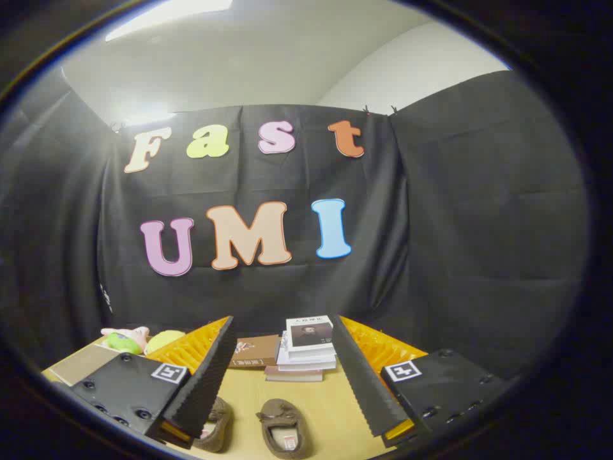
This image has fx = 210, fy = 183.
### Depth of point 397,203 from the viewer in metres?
approximately 1.01 m

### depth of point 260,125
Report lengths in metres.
approximately 0.99 m

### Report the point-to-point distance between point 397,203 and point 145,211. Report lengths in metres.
approximately 1.30 m

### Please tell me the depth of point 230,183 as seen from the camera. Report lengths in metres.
approximately 0.93 m

